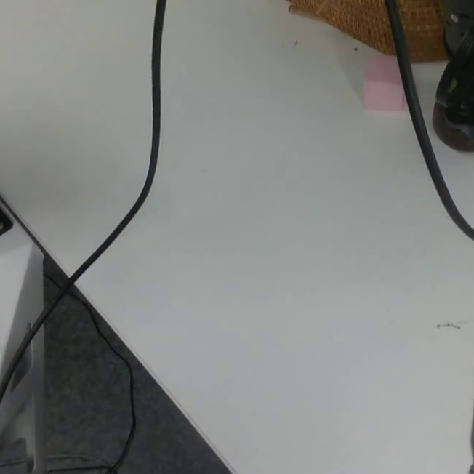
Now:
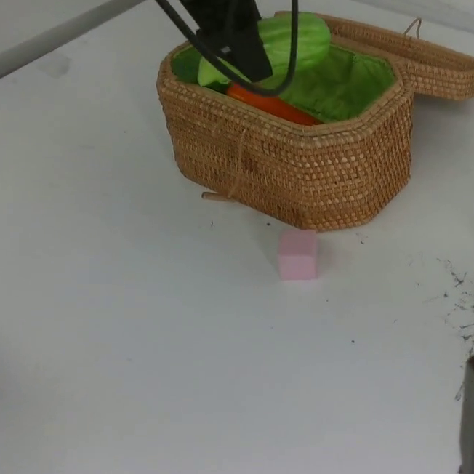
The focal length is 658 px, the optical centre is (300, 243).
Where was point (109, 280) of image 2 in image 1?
[188, 93]
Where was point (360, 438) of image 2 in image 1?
[432, 271]
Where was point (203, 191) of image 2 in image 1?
[290, 5]
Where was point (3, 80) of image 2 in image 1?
out of view
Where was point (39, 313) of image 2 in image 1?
[118, 119]
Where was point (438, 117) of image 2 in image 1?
out of view
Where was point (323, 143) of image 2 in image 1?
out of view
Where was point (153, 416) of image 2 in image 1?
[227, 228]
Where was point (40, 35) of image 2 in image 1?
out of view
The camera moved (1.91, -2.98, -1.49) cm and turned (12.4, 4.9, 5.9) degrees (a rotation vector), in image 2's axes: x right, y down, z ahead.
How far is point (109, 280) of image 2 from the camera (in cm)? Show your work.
Same point in image 1: (188, 93)
Lens distortion: small
Without the rotation = (188, 93) rotated by (-12.4, -4.9, -5.9) degrees = (125, 251)
Shift in y = 251 - 280 = -29 px
Pixels from centre = 251 - 243 = 8 px
Depth = (focal length × move down - pixels from centre × move ahead) / shift = (658 × (-2.98) - 8 × (-1.49)) / (-29) = (-1960.84 - (-11.92)) / (-29) = -1948.92 / (-29) = 67.2 cm
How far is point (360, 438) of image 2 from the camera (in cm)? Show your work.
Same point in image 1: (432, 271)
Lens distortion: small
Without the rotation = (432, 271) rotated by (-12.4, -4.9, -5.9) degrees = (387, 404)
Shift in y = 404 - 438 = -34 px
Pixels from centre = 404 - 243 = 161 px
Depth = (focal length × move down - pixels from centre × move ahead) / shift = (658 × (-2.98) - 161 × (-1.49)) / (-34) = (-1960.84 - (-239.89)) / (-34) = -1720.95 / (-34) = 50.6 cm
